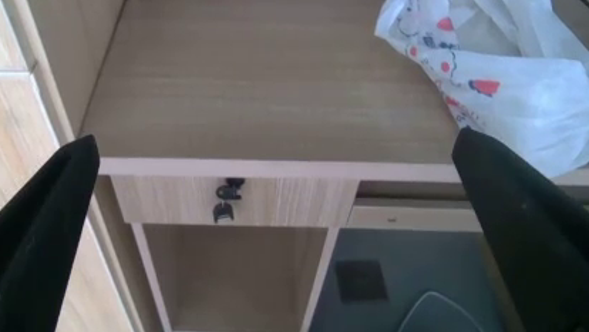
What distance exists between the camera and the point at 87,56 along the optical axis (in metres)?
0.51

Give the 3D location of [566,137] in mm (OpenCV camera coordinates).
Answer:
(265, -28, 494)

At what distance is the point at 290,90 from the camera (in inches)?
22.70

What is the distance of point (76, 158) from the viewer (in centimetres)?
10.8

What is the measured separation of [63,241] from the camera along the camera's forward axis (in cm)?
9.7

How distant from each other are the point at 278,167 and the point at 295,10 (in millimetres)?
297

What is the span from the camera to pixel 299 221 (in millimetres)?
611

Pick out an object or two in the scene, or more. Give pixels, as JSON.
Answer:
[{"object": "shopping bag", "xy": [494, 46]}]

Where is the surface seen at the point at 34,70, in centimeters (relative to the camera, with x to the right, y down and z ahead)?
(-23.7, -8.7, 39.4)

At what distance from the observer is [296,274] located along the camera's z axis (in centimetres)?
101.1

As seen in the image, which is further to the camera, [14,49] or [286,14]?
[286,14]

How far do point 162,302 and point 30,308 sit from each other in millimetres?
792

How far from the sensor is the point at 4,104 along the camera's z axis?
409 millimetres

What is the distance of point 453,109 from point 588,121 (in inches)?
4.93

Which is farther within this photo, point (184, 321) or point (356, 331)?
point (356, 331)

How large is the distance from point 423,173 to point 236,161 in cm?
20.3

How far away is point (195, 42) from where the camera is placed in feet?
2.04

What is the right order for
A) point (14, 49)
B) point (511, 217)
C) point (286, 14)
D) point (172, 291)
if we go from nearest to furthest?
point (511, 217)
point (14, 49)
point (286, 14)
point (172, 291)
